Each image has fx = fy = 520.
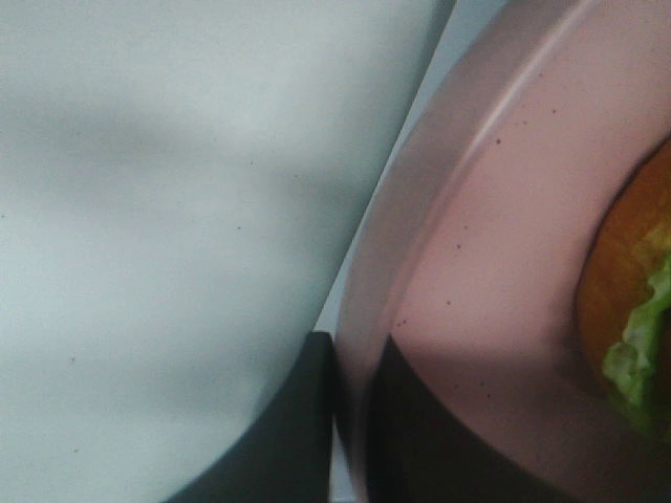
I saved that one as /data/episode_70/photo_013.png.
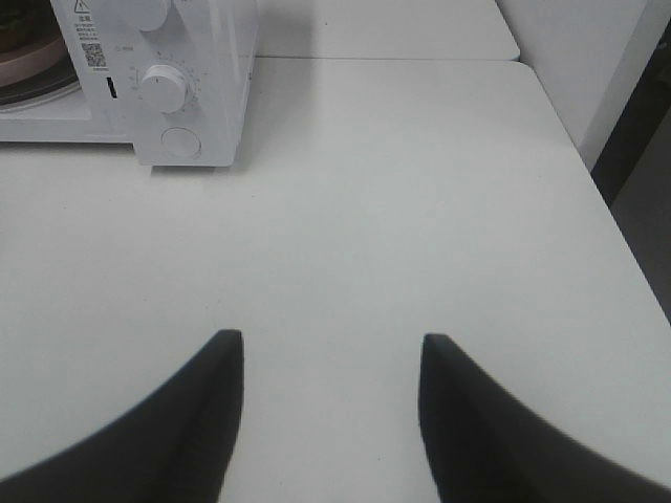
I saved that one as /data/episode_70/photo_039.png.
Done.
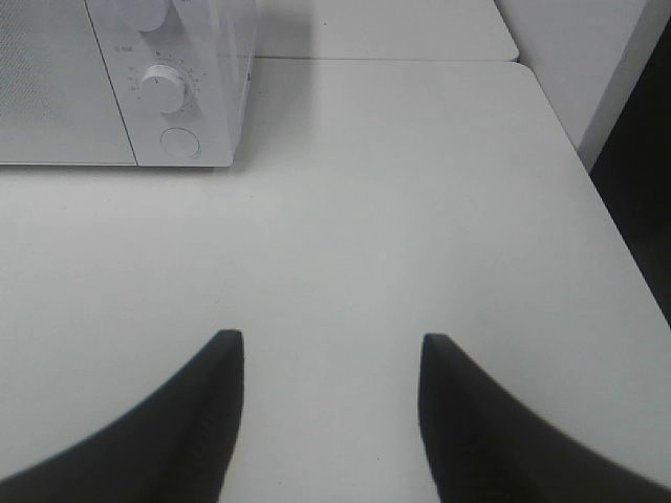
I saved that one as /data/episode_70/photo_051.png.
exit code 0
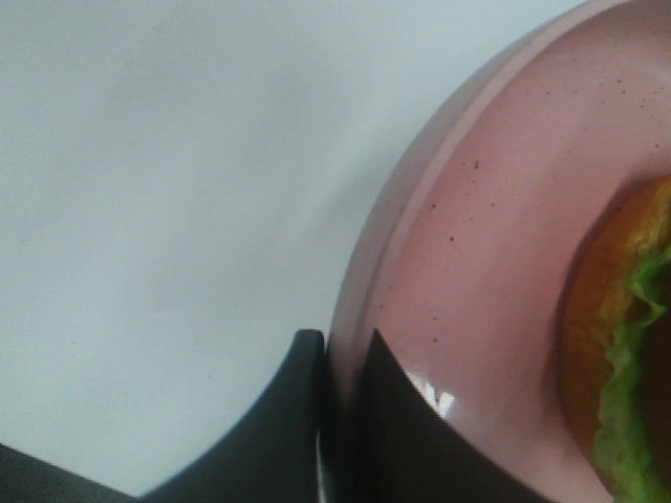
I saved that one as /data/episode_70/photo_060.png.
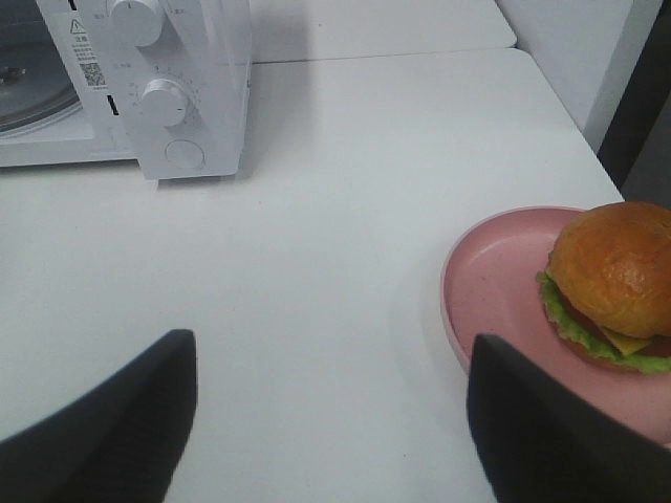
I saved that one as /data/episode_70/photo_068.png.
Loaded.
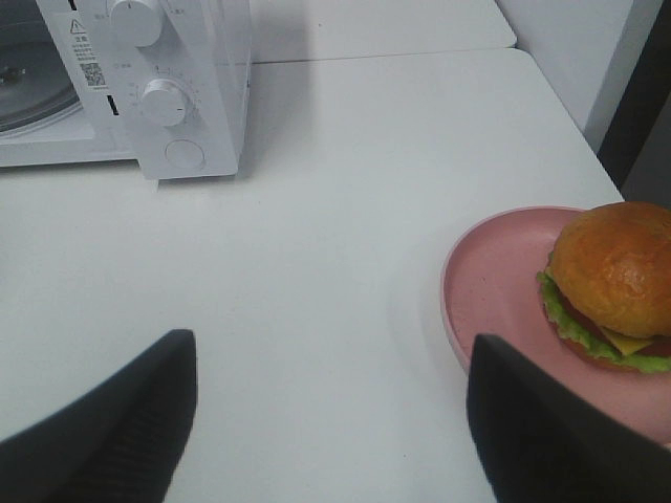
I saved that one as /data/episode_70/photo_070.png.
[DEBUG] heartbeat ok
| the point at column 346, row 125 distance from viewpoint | 0.576 meters. |
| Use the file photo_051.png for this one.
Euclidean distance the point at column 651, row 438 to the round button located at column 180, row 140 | 0.437 meters. |
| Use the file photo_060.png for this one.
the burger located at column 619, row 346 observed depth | 0.132 meters. |
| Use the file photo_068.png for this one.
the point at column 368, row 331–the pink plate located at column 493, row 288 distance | 0.107 meters. |
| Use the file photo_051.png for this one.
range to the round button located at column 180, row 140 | 0.483 meters. |
